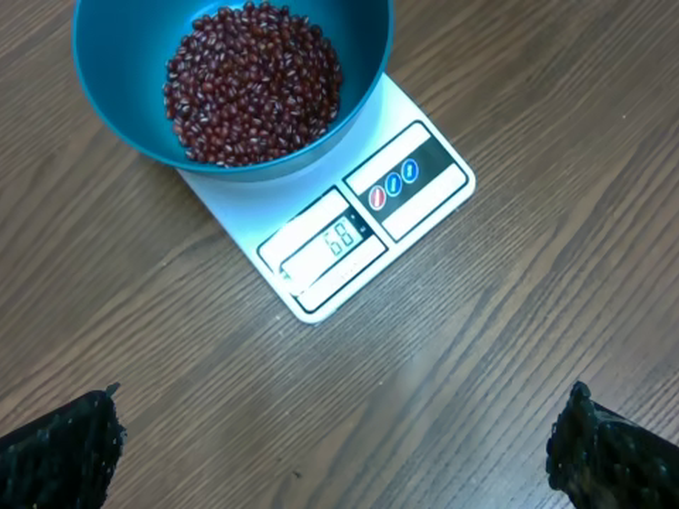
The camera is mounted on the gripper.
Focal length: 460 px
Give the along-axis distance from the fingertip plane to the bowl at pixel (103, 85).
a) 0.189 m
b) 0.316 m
a) 0.189 m

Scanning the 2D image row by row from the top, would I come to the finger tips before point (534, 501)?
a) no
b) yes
b) yes

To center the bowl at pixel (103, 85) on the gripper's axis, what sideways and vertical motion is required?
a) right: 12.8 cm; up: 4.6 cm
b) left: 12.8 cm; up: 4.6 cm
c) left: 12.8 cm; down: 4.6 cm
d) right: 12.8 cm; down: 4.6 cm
b) left: 12.8 cm; up: 4.6 cm

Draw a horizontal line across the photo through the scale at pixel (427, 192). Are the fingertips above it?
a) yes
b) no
b) no

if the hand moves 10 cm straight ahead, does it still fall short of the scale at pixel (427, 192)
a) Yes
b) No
a) Yes

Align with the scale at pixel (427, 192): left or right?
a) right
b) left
a) right

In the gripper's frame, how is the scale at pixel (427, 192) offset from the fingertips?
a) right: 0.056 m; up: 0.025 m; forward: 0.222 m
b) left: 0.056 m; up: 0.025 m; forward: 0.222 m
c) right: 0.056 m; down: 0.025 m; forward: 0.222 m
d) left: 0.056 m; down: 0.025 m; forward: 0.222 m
c) right: 0.056 m; down: 0.025 m; forward: 0.222 m

